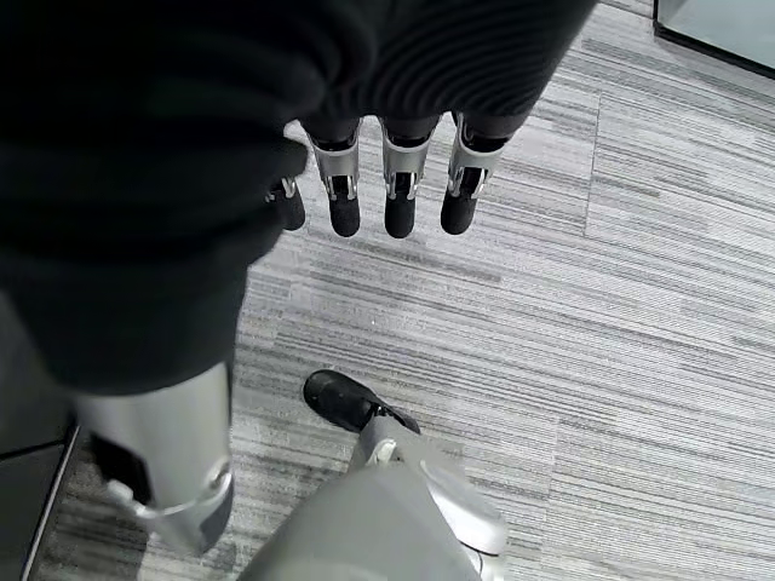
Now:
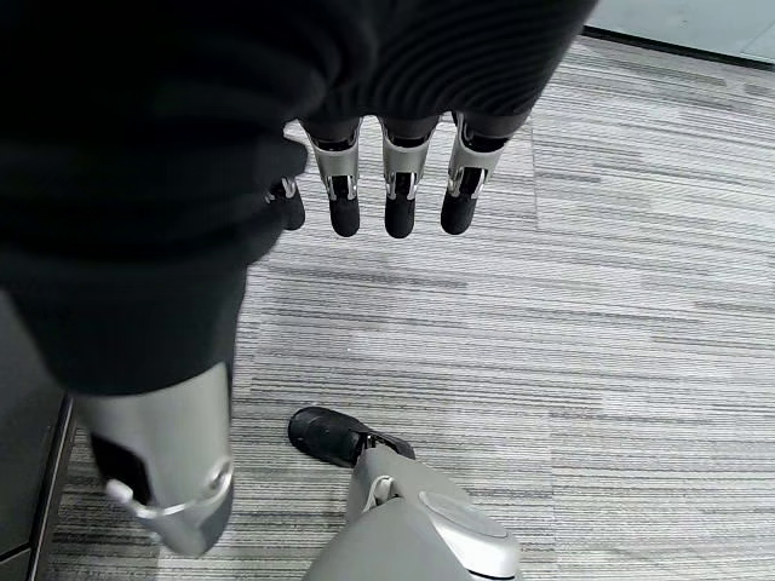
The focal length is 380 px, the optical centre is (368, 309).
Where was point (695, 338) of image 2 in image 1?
[726, 373]
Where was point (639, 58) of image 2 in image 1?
[723, 74]
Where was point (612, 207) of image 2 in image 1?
[665, 225]
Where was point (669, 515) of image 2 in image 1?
[661, 540]
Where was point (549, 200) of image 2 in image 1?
[601, 207]
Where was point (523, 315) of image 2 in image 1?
[553, 319]
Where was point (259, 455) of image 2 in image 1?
[273, 405]
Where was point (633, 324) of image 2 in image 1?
[665, 348]
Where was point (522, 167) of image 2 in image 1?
[580, 169]
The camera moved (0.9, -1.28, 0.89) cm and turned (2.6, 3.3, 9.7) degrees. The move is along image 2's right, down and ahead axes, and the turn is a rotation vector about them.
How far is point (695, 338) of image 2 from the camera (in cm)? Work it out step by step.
Match in image 1: (726, 373)
Lens distortion: small
Without the rotation = (726, 373) rotated by (-2.6, -3.3, -9.7) degrees = (695, 330)
Disparity in y = 330 - 338 = -8 px, too small to triangulate
Depth ≈ 64.8 cm
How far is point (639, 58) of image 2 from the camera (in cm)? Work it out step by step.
Match in image 1: (723, 74)
Lens distortion: small
Without the rotation = (723, 74) rotated by (-2.6, -3.3, -9.7) degrees = (636, 57)
Disparity in x = 636 - 639 = -3 px, too small to triangulate
Depth ≈ 79.3 cm
